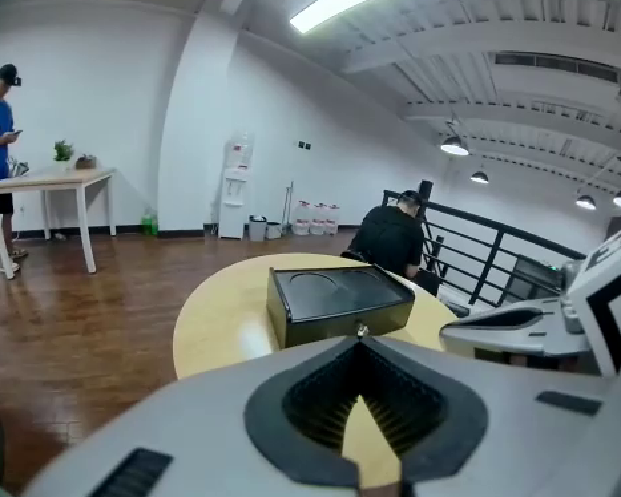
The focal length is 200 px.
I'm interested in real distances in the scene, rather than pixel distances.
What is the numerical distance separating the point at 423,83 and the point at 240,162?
3.170m

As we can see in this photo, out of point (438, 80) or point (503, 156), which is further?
point (503, 156)

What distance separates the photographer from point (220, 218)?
95.74 inches

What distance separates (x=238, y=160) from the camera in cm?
229.2

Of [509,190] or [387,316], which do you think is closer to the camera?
[387,316]

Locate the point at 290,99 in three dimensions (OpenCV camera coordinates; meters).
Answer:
(-0.364, -2.062, 2.437)

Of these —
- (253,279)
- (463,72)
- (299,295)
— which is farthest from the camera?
(463,72)

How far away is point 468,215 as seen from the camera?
1.474 m

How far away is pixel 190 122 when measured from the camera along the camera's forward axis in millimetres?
1903

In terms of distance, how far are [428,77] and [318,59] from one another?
175.3cm

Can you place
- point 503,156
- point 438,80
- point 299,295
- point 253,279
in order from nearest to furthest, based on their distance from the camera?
point 299,295
point 253,279
point 438,80
point 503,156

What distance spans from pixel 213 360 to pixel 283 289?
0.146 m

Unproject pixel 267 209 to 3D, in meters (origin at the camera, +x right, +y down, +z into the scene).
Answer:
(-0.630, -0.566, 2.954)

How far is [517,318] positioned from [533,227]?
20.823ft

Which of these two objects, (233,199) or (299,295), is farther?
(233,199)

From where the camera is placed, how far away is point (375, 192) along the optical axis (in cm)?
390.4

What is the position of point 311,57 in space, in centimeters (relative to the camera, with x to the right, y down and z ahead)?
(-12.8, -271.3, 222.9)

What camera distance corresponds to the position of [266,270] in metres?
0.534

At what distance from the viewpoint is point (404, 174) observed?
13.617ft

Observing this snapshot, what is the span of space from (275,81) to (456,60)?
2447 mm

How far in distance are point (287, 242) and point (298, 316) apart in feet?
8.442

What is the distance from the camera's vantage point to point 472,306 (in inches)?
60.61

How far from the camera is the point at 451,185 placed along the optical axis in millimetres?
4931
